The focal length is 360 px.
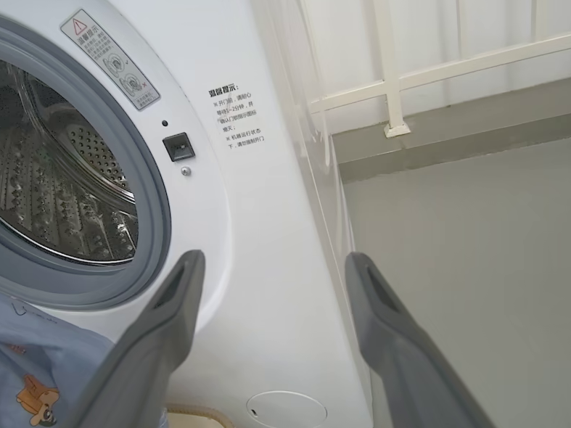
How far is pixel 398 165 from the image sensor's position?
1046 millimetres

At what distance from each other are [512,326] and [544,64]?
880mm

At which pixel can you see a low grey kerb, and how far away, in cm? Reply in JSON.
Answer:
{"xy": [525, 123], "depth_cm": 97.0}

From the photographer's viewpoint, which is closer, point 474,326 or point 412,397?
point 412,397

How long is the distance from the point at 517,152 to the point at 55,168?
111.3cm

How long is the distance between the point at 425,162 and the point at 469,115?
211mm

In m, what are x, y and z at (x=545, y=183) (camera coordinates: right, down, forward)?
(0.595, -0.071, 0.837)

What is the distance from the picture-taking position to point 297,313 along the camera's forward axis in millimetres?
357

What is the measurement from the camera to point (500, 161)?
97.0 centimetres

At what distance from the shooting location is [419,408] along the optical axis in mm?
64

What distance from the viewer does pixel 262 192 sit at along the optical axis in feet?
0.930

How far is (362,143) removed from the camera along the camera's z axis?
1.101 meters

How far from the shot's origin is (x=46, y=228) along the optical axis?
1.862 feet

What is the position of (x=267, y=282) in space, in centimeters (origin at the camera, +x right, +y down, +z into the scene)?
(-1.8, 6.4, 33.7)

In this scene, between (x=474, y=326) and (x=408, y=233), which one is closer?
(x=474, y=326)

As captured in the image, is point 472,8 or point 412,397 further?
point 472,8

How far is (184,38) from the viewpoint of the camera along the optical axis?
224 millimetres

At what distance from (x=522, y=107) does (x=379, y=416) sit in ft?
3.138
